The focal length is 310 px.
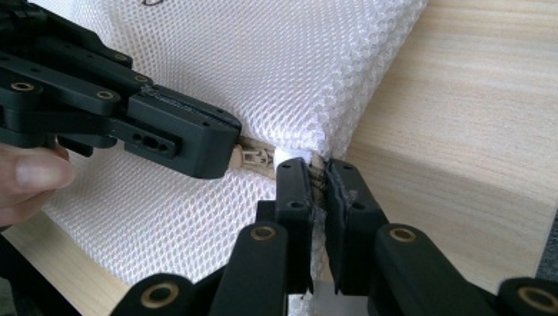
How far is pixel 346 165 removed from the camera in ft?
0.329

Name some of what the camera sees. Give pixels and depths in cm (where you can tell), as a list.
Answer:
- wooden table (467, 117): 12.5 cm
- mesh bag (266, 59)
- beige zipper slider (256, 159): 13.8 cm

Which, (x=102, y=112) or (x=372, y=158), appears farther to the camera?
(x=372, y=158)

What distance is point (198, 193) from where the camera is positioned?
158 mm

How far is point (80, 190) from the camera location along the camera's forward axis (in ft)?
0.651

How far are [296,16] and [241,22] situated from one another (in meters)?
0.034

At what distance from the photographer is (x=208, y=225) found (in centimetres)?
15.1

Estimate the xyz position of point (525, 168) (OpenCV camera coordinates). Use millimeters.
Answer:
(92, 4, 114)

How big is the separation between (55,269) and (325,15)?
238 mm

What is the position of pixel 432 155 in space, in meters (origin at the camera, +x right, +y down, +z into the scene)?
(0.064, -0.001, 0.128)

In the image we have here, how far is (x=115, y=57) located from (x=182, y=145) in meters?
0.062

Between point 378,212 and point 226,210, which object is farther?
point 226,210

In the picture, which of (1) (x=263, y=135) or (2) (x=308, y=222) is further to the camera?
(1) (x=263, y=135)

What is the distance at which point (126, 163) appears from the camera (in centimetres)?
18.4

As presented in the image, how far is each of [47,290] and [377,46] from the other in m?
0.408

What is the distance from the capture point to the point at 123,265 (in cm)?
17.5

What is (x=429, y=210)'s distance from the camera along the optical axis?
0.407 ft

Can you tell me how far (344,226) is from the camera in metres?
0.075
